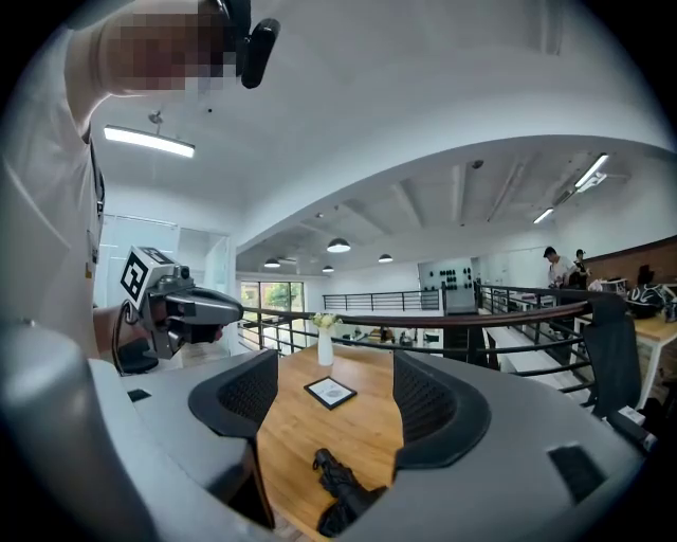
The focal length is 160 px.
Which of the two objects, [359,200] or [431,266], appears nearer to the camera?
[359,200]

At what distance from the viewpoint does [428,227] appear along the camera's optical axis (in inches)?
227.15

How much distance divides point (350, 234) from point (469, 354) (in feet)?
18.457

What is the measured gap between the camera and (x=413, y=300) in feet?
21.543

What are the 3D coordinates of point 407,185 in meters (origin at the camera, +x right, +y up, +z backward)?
(1.768, 2.150, -3.604)

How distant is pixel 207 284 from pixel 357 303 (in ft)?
20.550

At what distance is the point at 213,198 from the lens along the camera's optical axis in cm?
244.6

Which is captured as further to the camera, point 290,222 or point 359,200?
point 359,200

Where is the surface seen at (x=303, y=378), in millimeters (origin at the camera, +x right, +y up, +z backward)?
(-186, -574, -744)

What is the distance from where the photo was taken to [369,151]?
4.098 ft

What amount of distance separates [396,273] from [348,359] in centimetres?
644.9

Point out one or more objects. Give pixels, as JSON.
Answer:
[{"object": "umbrella", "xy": [341, 489]}]

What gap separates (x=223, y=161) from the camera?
229.2 centimetres

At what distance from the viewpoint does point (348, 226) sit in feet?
17.466

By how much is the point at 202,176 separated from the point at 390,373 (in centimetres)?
408.4

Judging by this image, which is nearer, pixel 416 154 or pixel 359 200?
pixel 416 154

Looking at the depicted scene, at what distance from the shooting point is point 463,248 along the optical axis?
513.0cm

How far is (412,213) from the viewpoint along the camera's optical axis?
4676 millimetres
